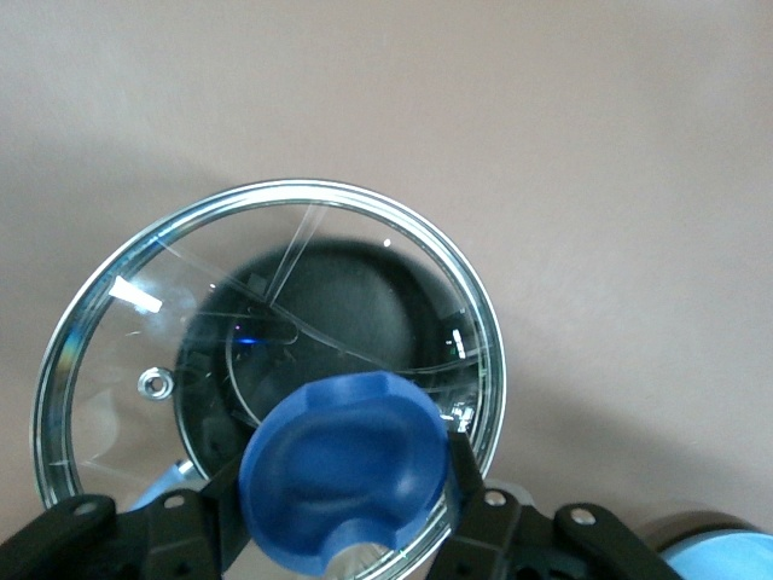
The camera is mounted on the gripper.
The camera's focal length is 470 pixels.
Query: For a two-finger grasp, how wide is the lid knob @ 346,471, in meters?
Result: 0.059
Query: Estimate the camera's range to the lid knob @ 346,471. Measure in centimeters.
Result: 13.5
